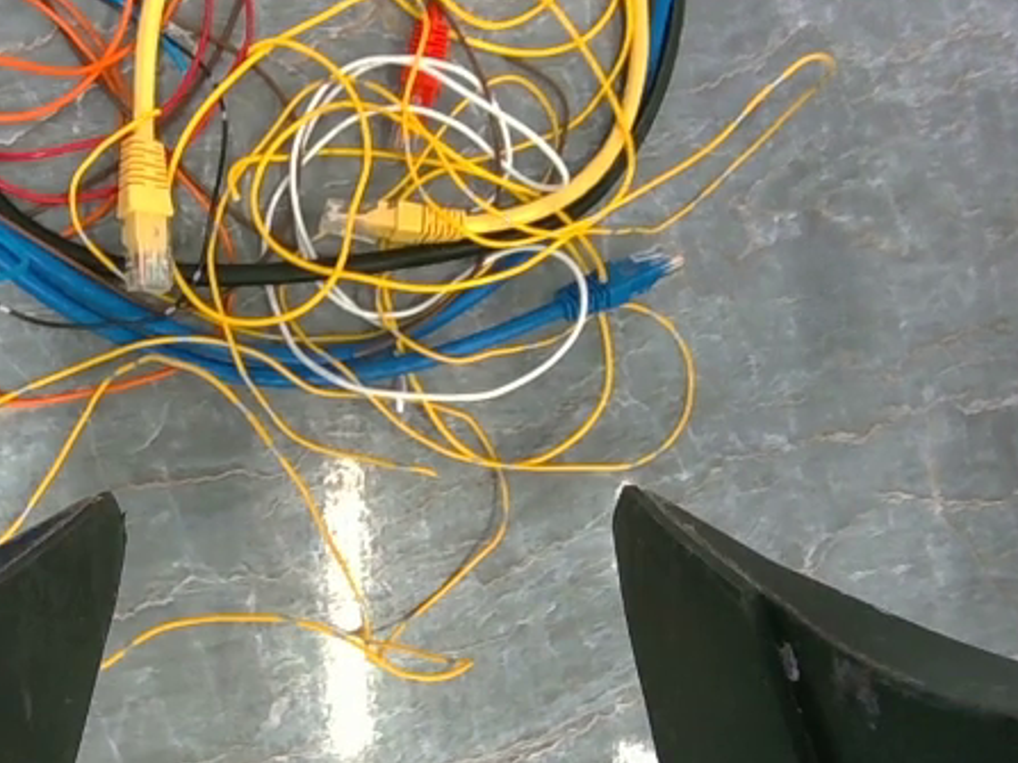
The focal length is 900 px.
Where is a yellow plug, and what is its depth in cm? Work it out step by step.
Pixel: (144, 197)
Edge pixels: (145, 140), (145, 292)
Apparent size = 292 - 140 = 152 px
Physical size ≈ 4.3 cm
Distance = focal length × physical size / apparent size = 900 × 4.3 / 152 = 25.5 cm
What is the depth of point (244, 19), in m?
0.274
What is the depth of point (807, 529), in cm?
33.9
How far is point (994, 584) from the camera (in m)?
0.368
